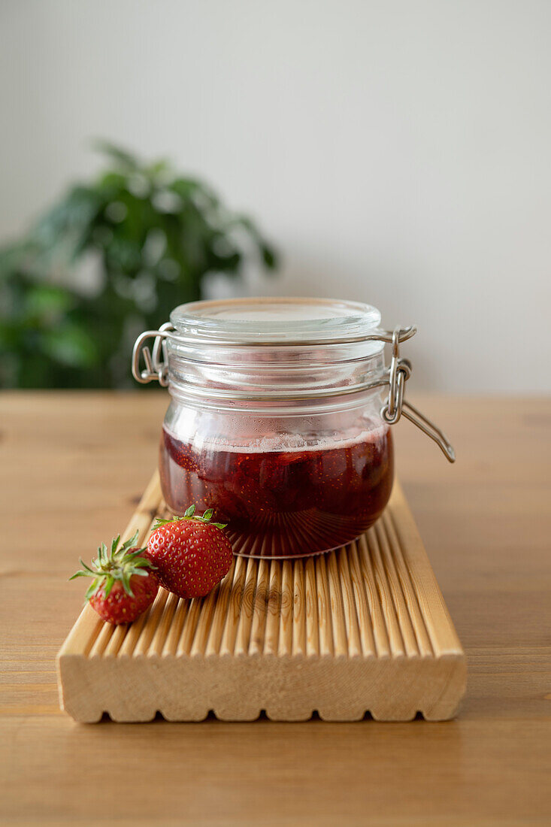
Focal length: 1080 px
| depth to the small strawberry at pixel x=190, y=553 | 16.6 inches |
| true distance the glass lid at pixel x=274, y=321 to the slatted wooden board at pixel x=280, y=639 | 5.2 inches |
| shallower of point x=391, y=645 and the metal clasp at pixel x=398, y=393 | point x=391, y=645 |
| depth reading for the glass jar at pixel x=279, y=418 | 17.7 inches |
